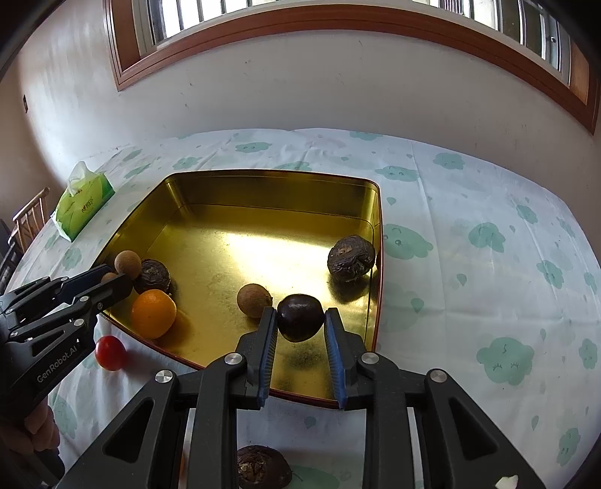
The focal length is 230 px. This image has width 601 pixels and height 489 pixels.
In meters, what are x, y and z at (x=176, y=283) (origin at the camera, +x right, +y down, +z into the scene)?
(-0.116, 0.026, 0.194)

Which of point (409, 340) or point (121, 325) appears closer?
point (121, 325)

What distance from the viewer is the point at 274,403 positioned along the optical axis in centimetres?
12.8

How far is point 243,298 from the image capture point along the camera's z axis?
157mm

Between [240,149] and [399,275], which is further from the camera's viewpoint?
[240,149]

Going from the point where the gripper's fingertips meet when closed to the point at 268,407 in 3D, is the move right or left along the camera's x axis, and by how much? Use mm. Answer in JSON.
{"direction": "left", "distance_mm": 22}

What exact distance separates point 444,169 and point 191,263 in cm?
37.5

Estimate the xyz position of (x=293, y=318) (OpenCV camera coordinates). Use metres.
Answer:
(-0.003, 0.031, 0.112)

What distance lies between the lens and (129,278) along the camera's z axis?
144mm

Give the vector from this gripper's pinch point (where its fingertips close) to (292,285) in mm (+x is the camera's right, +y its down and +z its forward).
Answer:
(-7, -12, 58)

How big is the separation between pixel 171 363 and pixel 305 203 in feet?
0.630

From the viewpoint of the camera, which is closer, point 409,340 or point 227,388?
point 227,388

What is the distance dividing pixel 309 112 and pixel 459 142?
371 millimetres

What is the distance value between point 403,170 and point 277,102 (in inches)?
14.76

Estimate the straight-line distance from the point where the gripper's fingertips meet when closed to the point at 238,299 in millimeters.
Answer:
54

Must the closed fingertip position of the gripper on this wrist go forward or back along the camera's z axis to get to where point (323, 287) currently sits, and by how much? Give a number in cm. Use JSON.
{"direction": "forward", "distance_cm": 5.4}

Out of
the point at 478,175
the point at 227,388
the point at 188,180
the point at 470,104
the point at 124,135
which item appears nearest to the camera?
the point at 227,388

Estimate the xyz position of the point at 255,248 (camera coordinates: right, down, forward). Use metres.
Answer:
(-0.041, -0.007, 0.215)

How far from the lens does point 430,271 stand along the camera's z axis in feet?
0.603

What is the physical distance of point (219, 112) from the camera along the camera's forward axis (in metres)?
0.531

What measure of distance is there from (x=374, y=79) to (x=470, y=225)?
0.381 m

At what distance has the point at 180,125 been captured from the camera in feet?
1.931

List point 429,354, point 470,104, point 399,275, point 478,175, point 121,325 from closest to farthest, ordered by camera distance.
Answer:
point 121,325, point 429,354, point 399,275, point 478,175, point 470,104

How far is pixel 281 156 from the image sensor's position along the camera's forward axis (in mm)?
333

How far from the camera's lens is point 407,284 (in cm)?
17.8

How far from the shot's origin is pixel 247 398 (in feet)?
0.209

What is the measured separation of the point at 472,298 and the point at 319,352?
143 millimetres
